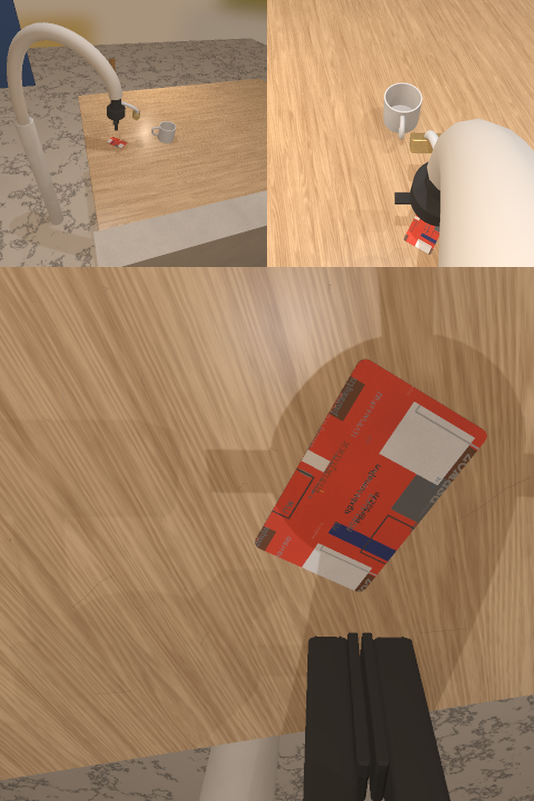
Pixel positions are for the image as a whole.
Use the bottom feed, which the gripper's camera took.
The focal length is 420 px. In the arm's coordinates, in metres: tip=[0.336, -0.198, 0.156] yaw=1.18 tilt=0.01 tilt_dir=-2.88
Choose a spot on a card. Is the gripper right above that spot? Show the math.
Card: at (367, 477)
Spot straight below the gripper: (344, 500)
Gap right in the image ≈ 0.008 m
Gap up in the image ≈ 0.010 m
Image right, in the arm's axes = (cos(yaw), sin(yaw)) = (cos(1.18), sin(1.18)) = (0.381, 0.925)
Image up, in the arm's axes = (-sin(yaw), cos(yaw)) = (-0.925, 0.381)
Move = gap right · image right + gap up · image up = 0.008 · (0.381, 0.925) + 0.010 · (-0.925, 0.381) = (-0.006, 0.011) m
Goal = tip + move = (0.336, -0.198) + (-0.006, 0.011) = (0.330, -0.187) m
Distance to move = √((-0.006)² + 0.011²) = 0.013 m
Lined up (within 0.02 m)? 0.013 < 0.02, so yes
